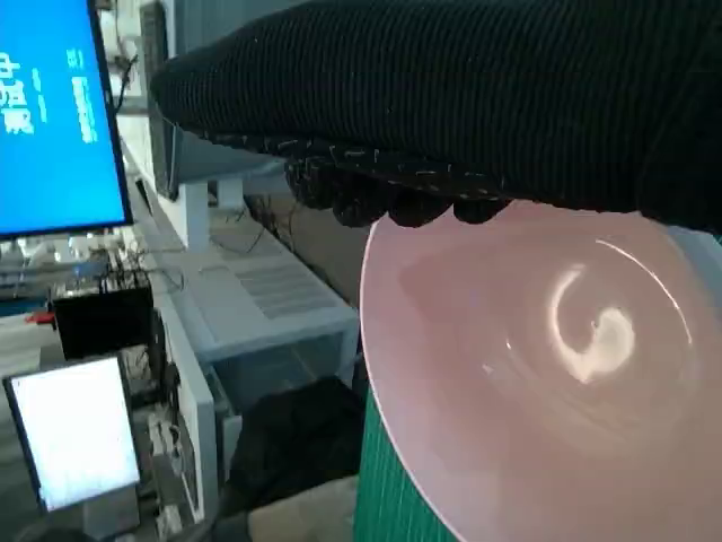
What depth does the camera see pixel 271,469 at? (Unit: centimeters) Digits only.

112.1

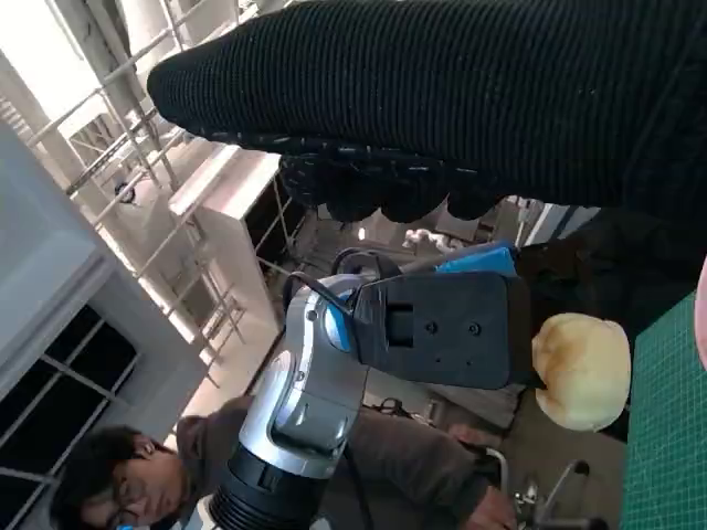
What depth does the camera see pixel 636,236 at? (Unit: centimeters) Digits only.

116.4

